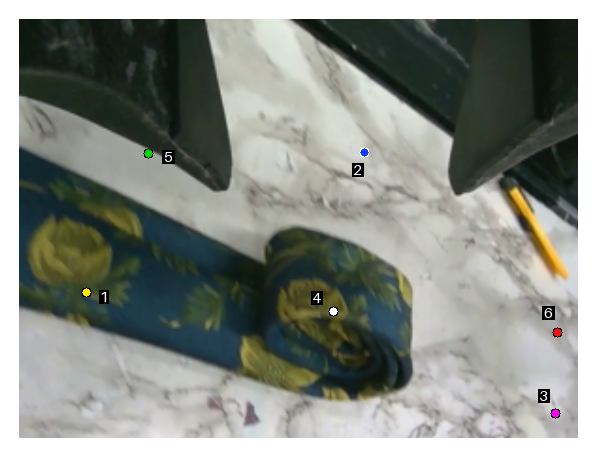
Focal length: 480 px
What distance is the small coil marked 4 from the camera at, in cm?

16.8 cm

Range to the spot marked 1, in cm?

15.7 cm

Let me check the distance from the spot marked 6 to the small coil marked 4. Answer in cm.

28.1 cm

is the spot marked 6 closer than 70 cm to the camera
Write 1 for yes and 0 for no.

1

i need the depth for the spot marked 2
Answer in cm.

28.0 cm

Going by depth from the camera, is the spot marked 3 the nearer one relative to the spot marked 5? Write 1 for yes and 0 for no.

0

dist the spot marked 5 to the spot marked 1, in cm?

6.7 cm

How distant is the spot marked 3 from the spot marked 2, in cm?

23.9 cm

